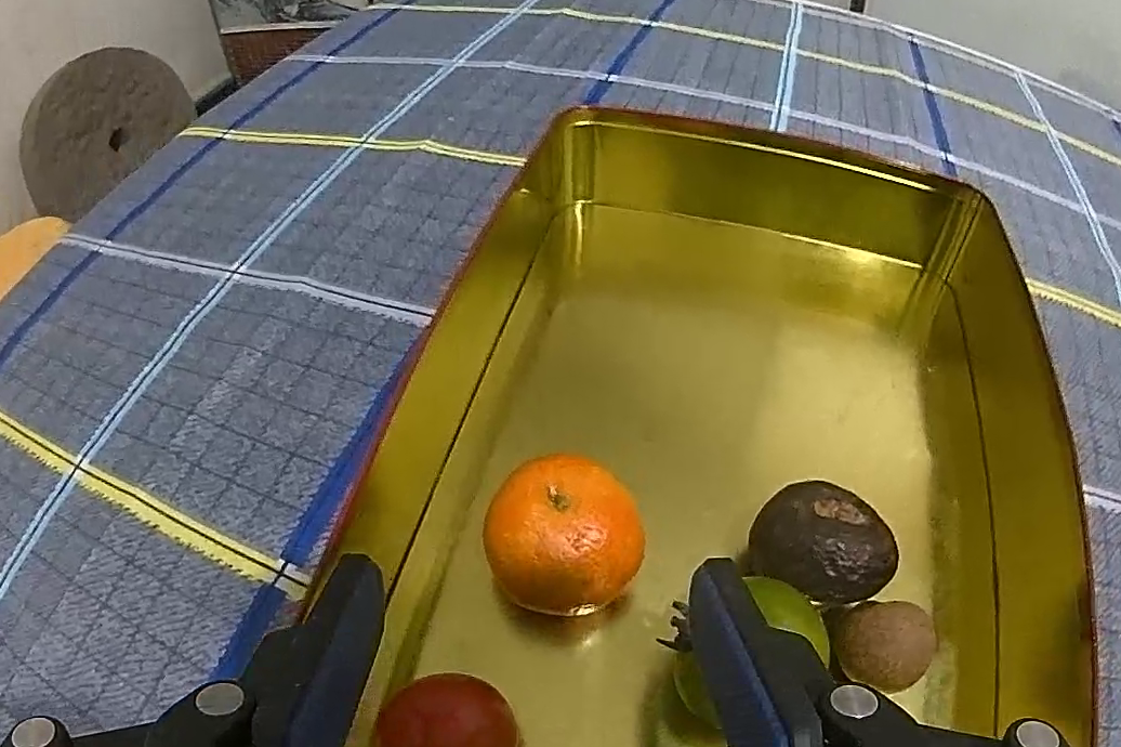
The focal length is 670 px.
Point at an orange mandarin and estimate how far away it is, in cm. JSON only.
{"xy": [564, 546], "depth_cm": 15.1}
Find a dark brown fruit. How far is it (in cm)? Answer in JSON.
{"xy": [823, 540], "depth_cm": 14.9}
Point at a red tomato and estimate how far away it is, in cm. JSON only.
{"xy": [450, 735], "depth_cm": 12.7}
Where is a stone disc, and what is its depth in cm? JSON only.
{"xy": [104, 134], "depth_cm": 117.2}
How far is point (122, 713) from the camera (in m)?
0.150
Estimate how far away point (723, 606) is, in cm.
9.6
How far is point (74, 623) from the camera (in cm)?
16.7
